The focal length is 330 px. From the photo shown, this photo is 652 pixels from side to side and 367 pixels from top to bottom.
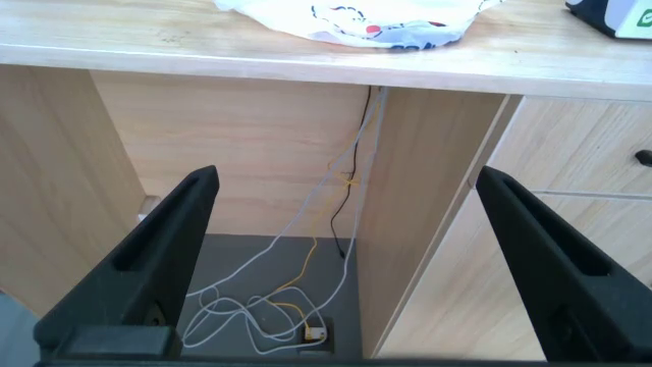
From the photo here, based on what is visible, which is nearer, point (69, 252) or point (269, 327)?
point (69, 252)

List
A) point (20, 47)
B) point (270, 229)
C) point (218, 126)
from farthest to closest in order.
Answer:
point (270, 229) → point (218, 126) → point (20, 47)

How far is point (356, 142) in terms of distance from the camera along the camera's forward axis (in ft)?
3.153

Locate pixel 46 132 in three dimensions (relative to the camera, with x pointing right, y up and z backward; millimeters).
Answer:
(-591, 121, -717)

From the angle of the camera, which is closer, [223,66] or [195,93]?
[223,66]

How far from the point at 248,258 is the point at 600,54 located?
1107 mm

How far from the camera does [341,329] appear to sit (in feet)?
3.550

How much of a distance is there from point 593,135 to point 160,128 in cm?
96.1

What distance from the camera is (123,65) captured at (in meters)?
0.286

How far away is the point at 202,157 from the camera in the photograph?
3.360 ft

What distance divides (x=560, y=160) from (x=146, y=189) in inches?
44.92

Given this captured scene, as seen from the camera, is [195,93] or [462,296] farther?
[195,93]

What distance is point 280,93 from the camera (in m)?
0.869

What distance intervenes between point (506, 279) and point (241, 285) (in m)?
0.848

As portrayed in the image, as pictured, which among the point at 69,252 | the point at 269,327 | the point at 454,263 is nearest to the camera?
the point at 454,263

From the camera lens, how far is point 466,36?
14.14 inches

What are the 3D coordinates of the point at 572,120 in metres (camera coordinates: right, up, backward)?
(0.245, 0.068, -0.336)

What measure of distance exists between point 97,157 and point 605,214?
1.065 m

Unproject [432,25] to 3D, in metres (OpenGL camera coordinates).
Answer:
(0.101, 0.154, -0.320)

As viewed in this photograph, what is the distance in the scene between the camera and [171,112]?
91.5 centimetres

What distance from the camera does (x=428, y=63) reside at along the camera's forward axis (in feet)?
1.004

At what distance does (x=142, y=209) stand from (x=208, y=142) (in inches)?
13.66

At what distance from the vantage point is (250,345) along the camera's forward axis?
1043 millimetres
